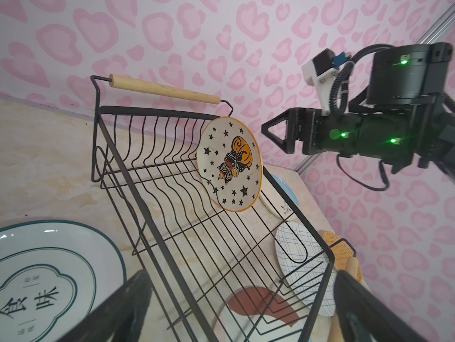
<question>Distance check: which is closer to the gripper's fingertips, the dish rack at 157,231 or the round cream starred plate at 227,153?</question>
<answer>The dish rack.</answer>
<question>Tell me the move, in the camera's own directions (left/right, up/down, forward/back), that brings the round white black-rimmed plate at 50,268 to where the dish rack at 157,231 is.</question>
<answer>6.7 inches right, 2.4 inches up, 1.6 inches back.</answer>
